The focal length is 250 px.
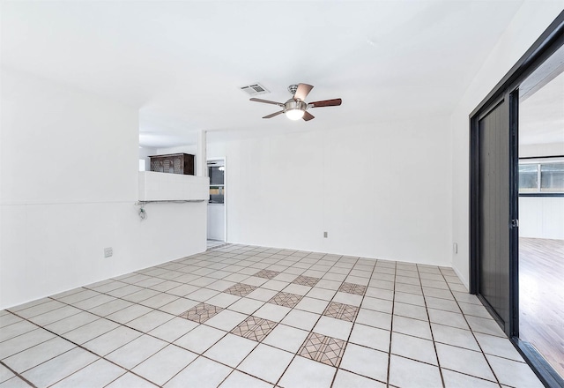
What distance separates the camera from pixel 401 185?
4270mm

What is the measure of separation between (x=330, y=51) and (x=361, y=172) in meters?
2.72

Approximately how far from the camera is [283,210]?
209 inches

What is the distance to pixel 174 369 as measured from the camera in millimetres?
1610

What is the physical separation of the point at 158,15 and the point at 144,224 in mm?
2945

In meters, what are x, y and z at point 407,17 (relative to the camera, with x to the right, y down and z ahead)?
(0.88, -1.24, 1.76)

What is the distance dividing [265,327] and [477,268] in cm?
237

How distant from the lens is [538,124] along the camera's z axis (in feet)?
14.8

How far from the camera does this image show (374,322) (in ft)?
7.21

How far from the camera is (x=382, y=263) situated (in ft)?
13.6

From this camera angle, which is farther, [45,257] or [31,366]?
[45,257]

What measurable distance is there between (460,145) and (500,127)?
4.42 ft

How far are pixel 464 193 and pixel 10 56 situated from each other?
16.2 ft

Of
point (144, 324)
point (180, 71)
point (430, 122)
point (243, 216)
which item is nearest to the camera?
point (144, 324)

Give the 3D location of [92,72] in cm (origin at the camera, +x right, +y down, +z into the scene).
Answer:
(-196, -126, 261)

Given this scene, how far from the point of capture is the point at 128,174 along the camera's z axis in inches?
142

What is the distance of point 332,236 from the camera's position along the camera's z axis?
15.7 feet

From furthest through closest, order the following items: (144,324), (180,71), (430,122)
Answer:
(430,122), (180,71), (144,324)

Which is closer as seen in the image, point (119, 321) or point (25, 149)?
point (119, 321)

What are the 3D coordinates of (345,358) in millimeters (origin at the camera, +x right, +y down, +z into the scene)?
(430, 1121, 1719)

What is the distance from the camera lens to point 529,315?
2289 mm

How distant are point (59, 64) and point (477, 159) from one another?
437 cm

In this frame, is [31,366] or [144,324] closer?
[31,366]
